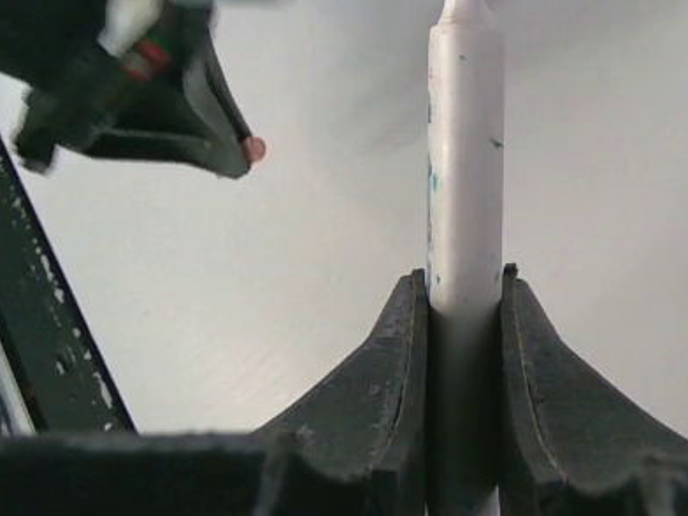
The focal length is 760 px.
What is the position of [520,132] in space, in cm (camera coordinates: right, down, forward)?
(9.6, -6.8, 40.1)

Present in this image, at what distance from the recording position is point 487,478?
4.69 inches

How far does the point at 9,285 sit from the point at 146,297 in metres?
0.105

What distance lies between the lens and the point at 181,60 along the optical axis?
0.913 feet

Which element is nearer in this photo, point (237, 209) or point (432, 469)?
point (432, 469)

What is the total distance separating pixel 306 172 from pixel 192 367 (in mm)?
126

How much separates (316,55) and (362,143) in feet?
0.245

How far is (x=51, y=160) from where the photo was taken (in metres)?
0.315

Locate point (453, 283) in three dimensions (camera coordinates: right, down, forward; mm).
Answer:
(17, 4, 119)

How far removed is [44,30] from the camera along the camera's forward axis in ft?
0.896

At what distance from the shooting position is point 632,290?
0.352 meters

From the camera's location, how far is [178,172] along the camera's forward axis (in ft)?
1.617

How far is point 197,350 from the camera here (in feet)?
1.468

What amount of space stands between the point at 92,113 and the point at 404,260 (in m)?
0.176

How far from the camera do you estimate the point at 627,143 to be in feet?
1.225

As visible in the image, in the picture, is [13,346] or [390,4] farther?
[13,346]

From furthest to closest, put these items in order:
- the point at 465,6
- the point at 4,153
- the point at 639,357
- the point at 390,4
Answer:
the point at 4,153
the point at 390,4
the point at 639,357
the point at 465,6

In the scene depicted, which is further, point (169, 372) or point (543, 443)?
point (169, 372)

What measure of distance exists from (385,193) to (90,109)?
175 millimetres

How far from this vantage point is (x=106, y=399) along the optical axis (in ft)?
1.512

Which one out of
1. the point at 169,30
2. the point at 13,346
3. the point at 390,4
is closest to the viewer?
the point at 169,30

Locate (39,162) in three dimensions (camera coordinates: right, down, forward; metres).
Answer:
(-0.114, -0.037, 0.311)

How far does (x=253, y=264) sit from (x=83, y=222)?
13.2 centimetres
